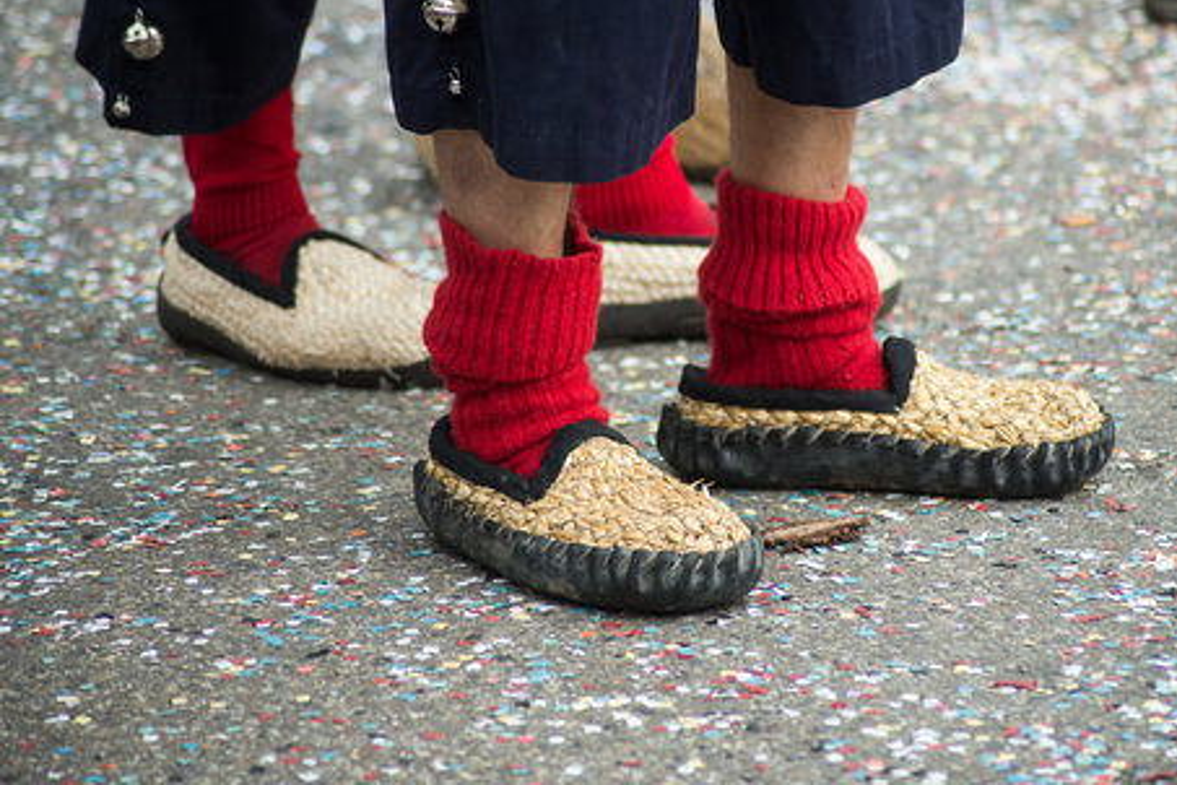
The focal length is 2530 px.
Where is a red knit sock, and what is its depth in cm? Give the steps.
Position in the image: (515, 344)
Endpoints: (515, 253), (515, 471)
Size in pixels = 471 − 253 = 218 px
True size ≈ 12.5 cm
Distance from the camera = focal length × true size ÷ size in pixels = 2530 × 12.5 ÷ 218 = 145.1 cm
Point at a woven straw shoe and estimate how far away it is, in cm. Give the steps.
Position in the image: (892, 432)
Endpoints: (658, 432), (1110, 437)
Size in pixels = √((1110 − 658)² + (437 − 432)²) = 452 px
True size ≈ 28.1 cm
Distance from the camera = focal length × true size ÷ size in pixels = 2530 × 28.1 ÷ 452 = 157.3 cm
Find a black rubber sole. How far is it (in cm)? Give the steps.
Position in the image: (876, 461)
Endpoints: (658, 445), (1100, 466)
Size in pixels = √((1100 − 658)² + (466 − 445)²) = 442 px
True size ≈ 27.5 cm
Distance from the camera = focal length × true size ÷ size in pixels = 2530 × 27.5 ÷ 442 = 157.4 cm
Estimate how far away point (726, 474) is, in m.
1.584
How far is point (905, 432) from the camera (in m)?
1.563
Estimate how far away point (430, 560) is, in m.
1.500
